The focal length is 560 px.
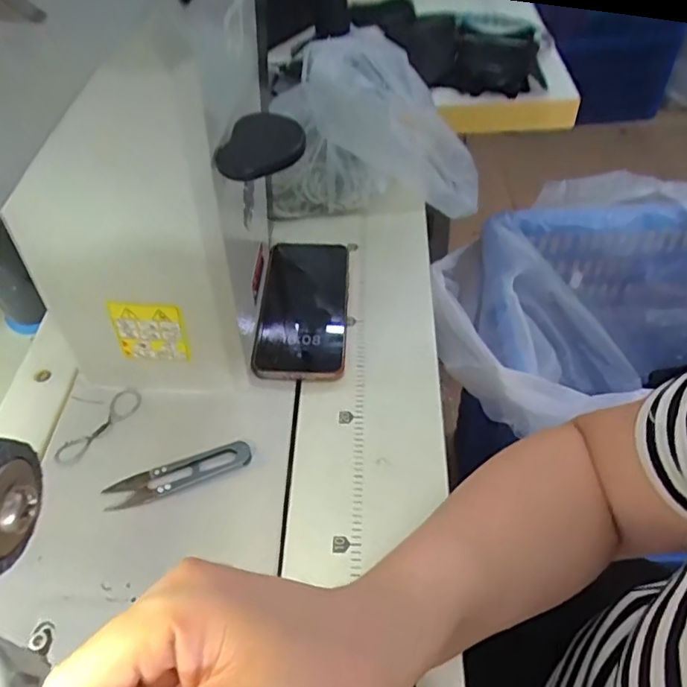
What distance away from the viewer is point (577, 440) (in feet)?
1.114

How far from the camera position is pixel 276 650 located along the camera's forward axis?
0.174m

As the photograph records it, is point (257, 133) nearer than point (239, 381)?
Yes

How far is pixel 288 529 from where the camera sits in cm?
38.5

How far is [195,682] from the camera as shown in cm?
17.4

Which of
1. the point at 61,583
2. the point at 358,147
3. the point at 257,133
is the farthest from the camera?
the point at 358,147

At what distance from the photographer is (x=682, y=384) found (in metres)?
0.289

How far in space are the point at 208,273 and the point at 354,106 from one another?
0.235 metres

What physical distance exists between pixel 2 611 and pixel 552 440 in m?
0.351

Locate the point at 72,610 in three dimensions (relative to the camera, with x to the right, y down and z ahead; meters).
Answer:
(-0.166, 0.164, 0.344)

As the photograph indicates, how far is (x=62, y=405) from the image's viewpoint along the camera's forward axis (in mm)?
436

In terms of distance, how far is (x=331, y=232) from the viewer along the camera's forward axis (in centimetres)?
56.5

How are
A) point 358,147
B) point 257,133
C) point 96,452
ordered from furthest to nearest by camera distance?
point 358,147, point 96,452, point 257,133

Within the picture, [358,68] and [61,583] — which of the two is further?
[358,68]

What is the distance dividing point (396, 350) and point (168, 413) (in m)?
0.189

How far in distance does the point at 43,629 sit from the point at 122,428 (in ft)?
0.460

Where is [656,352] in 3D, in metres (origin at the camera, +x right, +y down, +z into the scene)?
(0.528, 0.016, 0.946)

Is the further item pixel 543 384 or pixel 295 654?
pixel 543 384

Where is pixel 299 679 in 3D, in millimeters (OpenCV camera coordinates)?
(-13, 104, 174)

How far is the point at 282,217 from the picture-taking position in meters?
0.580

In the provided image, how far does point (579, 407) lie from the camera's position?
0.579 m

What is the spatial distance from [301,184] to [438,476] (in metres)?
0.327

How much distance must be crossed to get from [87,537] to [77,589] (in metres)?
0.033
